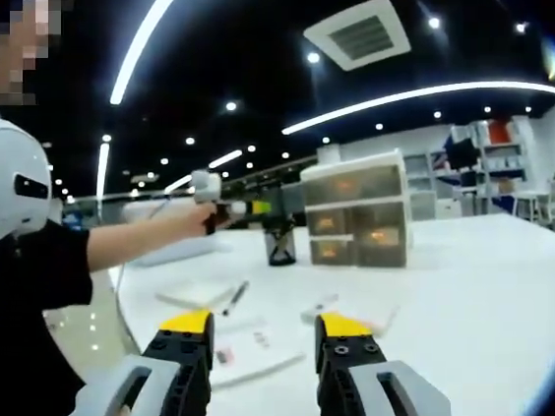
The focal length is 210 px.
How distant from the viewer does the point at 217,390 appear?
0.399 feet

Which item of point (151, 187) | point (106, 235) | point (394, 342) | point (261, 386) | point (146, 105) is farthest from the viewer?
point (151, 187)

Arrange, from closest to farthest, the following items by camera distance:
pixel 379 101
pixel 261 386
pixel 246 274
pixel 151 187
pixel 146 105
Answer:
1. pixel 261 386
2. pixel 246 274
3. pixel 146 105
4. pixel 379 101
5. pixel 151 187

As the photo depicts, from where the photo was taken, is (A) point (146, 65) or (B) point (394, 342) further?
(A) point (146, 65)

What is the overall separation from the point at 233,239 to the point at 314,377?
1159 millimetres

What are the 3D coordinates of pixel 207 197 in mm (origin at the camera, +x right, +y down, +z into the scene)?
(-161, -26, 459)

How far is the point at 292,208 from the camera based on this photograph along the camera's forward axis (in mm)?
5833

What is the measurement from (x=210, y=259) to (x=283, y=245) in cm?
35.2

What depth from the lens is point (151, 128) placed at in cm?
321.5

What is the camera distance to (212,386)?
125mm

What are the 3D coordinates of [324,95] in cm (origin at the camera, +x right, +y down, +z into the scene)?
(83.1, -196.4, 321.0)

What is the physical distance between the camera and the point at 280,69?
2.465 meters

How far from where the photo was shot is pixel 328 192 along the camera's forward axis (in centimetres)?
43.8

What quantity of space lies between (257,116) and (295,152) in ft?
6.990

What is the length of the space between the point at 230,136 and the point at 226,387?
4734 mm

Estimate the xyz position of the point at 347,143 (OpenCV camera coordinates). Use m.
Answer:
(1.997, -1.846, 5.480)

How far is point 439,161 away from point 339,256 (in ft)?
16.860

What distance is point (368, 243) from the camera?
388 mm

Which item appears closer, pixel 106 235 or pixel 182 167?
pixel 106 235

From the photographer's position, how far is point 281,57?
2204 millimetres

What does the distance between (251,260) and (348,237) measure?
355 mm

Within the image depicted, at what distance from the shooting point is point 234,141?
15.243 feet

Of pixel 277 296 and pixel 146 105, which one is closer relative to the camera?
pixel 277 296
